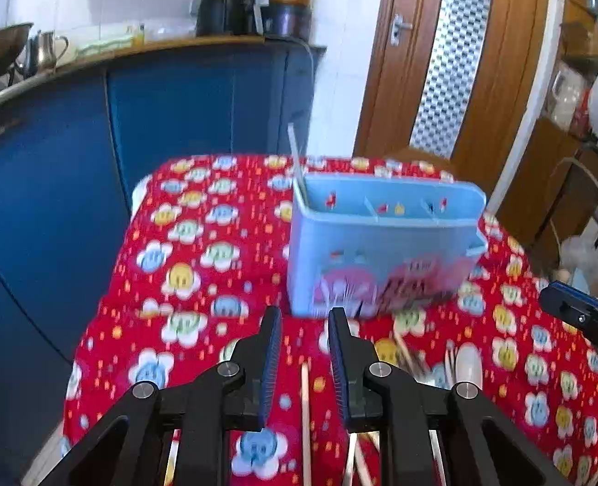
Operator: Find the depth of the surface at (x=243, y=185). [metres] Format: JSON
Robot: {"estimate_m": 0.404}
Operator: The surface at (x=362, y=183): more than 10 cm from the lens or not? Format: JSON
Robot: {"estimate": true}
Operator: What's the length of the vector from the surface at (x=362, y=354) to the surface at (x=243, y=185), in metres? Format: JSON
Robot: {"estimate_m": 0.354}
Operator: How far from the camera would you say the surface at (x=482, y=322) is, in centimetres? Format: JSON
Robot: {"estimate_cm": 24.8}
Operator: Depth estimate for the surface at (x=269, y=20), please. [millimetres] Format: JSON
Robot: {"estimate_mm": 1068}
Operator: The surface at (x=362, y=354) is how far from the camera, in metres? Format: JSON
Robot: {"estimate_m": 0.087}
